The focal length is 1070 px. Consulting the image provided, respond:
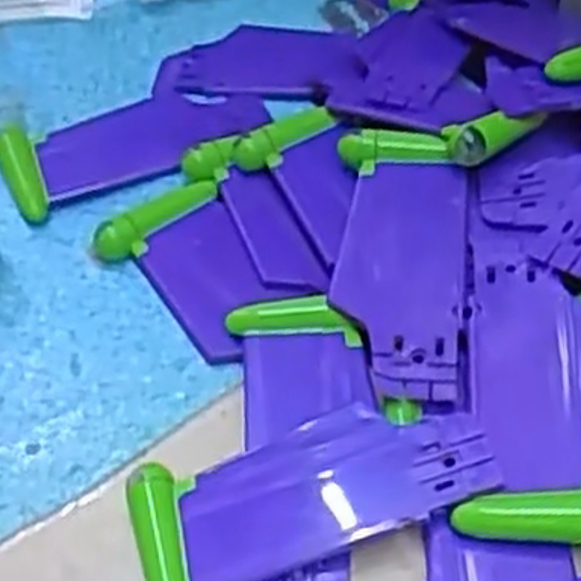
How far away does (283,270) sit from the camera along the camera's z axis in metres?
0.32

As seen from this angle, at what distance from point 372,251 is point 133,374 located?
77mm

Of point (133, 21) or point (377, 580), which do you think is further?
point (133, 21)

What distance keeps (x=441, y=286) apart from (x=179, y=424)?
8.3cm

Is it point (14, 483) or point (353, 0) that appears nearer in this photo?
point (14, 483)

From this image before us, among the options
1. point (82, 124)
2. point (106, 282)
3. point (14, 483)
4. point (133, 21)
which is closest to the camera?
point (14, 483)

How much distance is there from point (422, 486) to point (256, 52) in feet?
0.65

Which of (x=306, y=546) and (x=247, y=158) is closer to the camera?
(x=306, y=546)

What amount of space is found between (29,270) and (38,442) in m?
0.06

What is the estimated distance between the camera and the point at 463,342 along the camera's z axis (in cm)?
29.5

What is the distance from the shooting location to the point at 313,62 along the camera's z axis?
15.41 inches

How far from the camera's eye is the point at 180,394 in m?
0.31

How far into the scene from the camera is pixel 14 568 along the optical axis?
0.928 feet

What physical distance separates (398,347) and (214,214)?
0.09 meters

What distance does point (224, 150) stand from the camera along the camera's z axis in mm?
354

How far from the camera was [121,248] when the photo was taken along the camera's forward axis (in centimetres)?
34.3

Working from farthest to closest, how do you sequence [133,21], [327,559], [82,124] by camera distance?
1. [133,21]
2. [82,124]
3. [327,559]

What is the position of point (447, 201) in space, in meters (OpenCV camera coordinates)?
(0.047, -0.027, 0.322)

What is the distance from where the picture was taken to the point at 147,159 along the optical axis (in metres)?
0.37

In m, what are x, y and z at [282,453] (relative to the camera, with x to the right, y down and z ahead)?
(-0.002, 0.042, 0.282)

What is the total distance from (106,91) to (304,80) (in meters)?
0.07

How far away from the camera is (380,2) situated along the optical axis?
42.0 centimetres

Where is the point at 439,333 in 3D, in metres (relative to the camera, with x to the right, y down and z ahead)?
(0.041, 0.012, 0.294)
